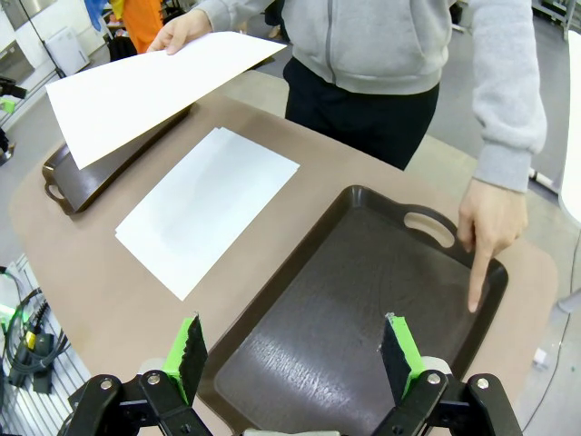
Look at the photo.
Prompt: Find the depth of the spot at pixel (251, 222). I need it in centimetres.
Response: About 52.9 cm

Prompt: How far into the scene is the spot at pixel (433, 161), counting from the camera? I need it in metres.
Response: About 1.656 m

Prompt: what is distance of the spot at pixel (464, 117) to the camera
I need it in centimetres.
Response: About 180.7 cm

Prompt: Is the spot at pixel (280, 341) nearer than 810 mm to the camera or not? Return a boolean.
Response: True

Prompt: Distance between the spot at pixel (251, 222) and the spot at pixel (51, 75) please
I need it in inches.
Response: About 160.5 in

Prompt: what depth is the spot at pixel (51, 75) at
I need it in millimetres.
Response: About 2861 mm

